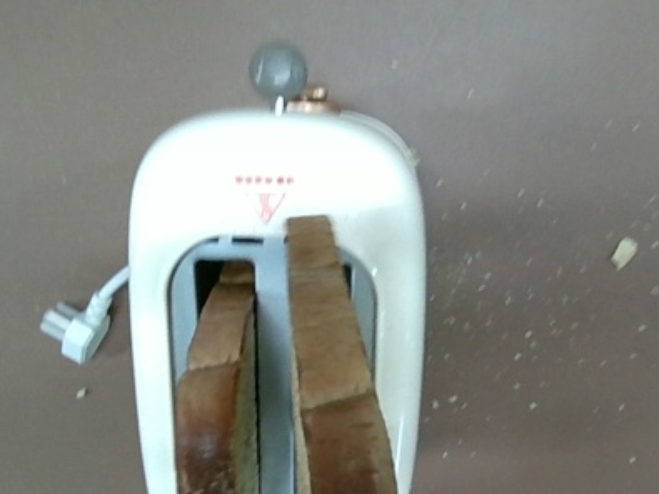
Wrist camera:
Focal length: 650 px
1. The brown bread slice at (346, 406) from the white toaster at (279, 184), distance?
Approximately 14.4 cm.
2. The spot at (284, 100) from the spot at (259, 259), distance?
Approximately 6.6 cm.
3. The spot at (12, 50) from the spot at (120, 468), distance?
Approximately 28.6 cm.
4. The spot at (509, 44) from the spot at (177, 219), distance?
Approximately 24.6 cm.
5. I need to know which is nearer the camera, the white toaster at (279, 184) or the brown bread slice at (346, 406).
The closer one is the brown bread slice.
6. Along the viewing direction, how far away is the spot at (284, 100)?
27.7 cm or so.
